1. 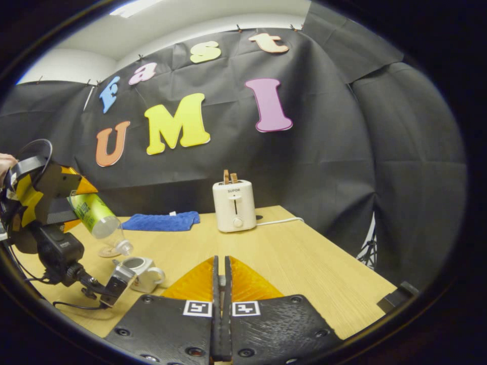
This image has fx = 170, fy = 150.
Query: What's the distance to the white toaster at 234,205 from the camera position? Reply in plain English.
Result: Estimated at 49.7 cm.
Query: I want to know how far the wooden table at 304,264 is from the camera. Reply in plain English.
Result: Depth: 27.1 cm.
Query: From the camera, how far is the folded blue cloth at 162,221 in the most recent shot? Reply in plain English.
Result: Its depth is about 62.0 cm.
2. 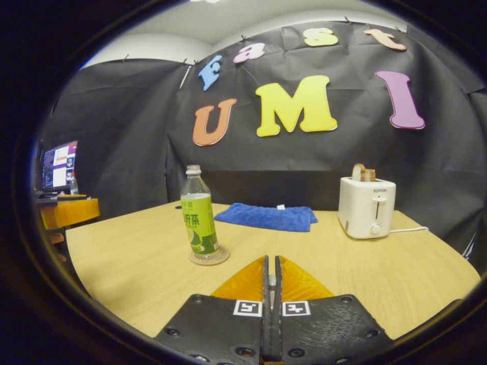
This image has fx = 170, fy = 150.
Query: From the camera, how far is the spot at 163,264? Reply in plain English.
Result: 27.6 cm, roughly.
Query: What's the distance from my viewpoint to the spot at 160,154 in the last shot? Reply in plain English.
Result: It's roughly 115.8 cm from the lens.
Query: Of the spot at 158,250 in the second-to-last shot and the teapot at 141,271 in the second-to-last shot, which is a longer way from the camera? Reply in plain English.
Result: My answer is the spot at 158,250 in the second-to-last shot.
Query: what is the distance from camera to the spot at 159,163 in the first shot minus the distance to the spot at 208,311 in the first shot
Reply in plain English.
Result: 71.4 cm behind.
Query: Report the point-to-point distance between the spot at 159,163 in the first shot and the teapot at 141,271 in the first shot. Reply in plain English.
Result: My estimate is 70.1 cm.
